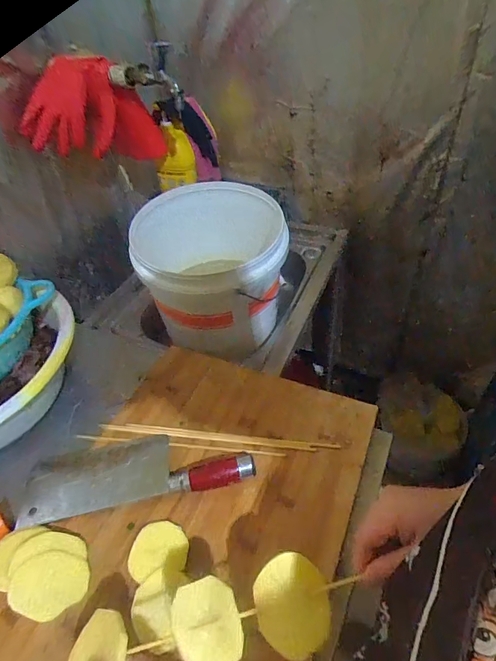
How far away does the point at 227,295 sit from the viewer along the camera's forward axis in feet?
2.396

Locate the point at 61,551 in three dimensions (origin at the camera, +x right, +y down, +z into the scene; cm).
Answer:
(-21.6, 25.5, 46.0)

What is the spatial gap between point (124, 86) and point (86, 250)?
46.7 centimetres

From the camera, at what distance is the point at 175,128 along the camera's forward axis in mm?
1030

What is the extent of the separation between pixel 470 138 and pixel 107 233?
3.116 ft

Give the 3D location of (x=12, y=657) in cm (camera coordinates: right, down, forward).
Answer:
(-23.7, 33.0, 40.2)

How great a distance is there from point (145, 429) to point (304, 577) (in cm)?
32.9

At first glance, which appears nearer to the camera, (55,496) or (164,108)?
(55,496)

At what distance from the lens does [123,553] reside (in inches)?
18.19

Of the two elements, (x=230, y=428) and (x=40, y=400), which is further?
(x=40, y=400)

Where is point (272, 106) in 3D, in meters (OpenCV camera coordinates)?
(0.072, -0.645, 1.145)

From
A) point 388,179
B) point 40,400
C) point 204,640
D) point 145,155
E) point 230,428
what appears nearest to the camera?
point 204,640

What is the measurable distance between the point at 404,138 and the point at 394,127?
4.0cm

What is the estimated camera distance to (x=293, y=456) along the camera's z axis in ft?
1.737

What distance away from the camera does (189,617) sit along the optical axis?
1.093 ft

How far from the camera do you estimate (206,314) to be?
78.0cm

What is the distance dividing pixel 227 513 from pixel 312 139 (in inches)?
45.77

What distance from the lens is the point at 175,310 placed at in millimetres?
777

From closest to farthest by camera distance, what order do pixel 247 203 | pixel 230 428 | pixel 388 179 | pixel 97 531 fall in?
1. pixel 97 531
2. pixel 230 428
3. pixel 247 203
4. pixel 388 179

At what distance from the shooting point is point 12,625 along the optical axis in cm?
42.2

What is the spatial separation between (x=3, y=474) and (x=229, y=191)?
2.318ft

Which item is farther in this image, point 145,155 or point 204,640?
point 145,155

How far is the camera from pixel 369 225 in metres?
1.156
